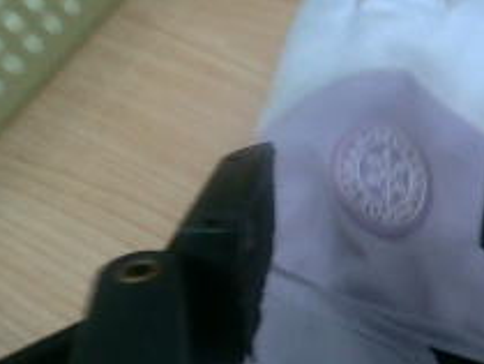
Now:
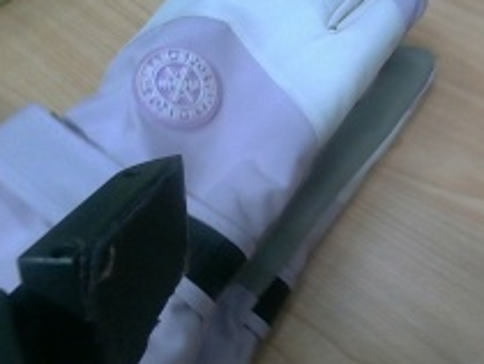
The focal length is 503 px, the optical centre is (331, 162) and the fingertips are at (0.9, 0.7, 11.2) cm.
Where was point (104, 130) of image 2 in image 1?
[305, 252]
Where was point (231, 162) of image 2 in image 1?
[474, 260]
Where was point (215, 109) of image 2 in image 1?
[428, 192]
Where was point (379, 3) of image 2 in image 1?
out of view
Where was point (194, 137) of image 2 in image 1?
[419, 238]
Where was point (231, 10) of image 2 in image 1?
[402, 52]
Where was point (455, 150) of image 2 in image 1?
out of view
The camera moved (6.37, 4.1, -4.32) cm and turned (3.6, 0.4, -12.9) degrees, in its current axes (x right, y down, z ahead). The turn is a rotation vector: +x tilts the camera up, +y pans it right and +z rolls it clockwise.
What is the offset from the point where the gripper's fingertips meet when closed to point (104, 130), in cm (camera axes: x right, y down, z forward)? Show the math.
Match in image 1: (305, 252)
Lens distortion: small
Without the rotation = (305, 252) rotated by (-3.6, -0.4, 12.9) degrees = (278, 276)
Shift in x = 278 - 104 = 174 px
Pixels from centre = 278 - 331 = -53 px
Depth = (focal length * move right - pixels from centre * move ahead) / shift = (503 * 6.37 - (-53) * (-4.32)) / 174 = (3204.11 - 228.96) / 174 = 2975.15 / 174 = 17.1 cm
Right of the camera = (x - centre x) * depth / focal length = (104 - 331) * 17.1 / 503 = -7.7 cm
Down from the camera = (y - centre y) * depth / focal length = (130 - 162) * 17.1 / 503 = -1.1 cm
Offset = (right, down, depth) - fingertips = (-7.7, -1.1, 17.1) - (0.9, 0.7, 11.2) = (-8.6, -1.8, 5.9) cm
Between the fingers? no
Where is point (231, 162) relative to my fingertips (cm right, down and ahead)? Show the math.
Match in image 1: (474, 260)
Lens distortion: small
Without the rotation = (474, 260) rotated by (-3.6, -0.4, 12.9) degrees = (443, 322)
Shift in x = 443 - 231 = 212 px
Pixels from centre = 443 - 331 = 112 px
Depth = (focal length * move right - pixels from centre * move ahead) / shift = (503 * 6.37 - 112 * (-4.32)) / 212 = (3204.11 - (-483.84)) / 212 = 3687.95 / 212 = 17.4 cm
Right of the camera = (x - centre x) * depth / focal length = (231 - 331) * 17.4 / 503 = -3.5 cm
Down from the camera = (y - centre y) * depth / focal length = (162 - 162) * 17.4 / 503 = 0.0 cm
Offset = (right, down, depth) - fingertips = (-3.5, 0.0, 17.4) - (0.9, 0.7, 11.2) = (-4.4, -0.7, 6.2) cm
Between the fingers? no
